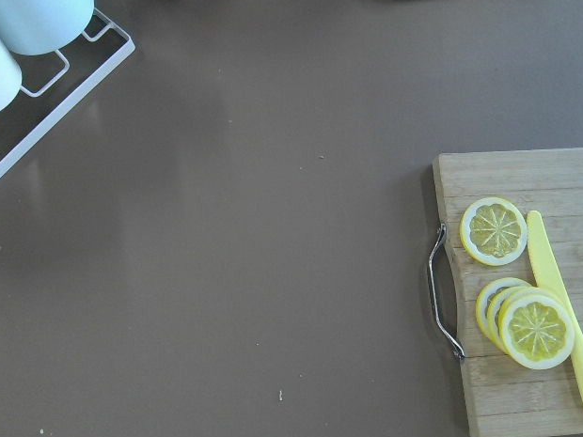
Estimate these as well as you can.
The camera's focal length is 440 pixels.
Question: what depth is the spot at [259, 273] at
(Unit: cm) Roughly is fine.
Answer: Maybe 38 cm.

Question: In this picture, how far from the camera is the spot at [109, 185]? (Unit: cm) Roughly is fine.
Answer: About 39 cm from the camera.

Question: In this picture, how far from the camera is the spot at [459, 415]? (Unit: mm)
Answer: Estimated at 359 mm.

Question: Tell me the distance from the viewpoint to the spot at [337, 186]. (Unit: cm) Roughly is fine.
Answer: 40 cm from the camera.

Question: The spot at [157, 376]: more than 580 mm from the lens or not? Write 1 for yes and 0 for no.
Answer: 0

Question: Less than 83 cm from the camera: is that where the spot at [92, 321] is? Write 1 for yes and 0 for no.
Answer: 1

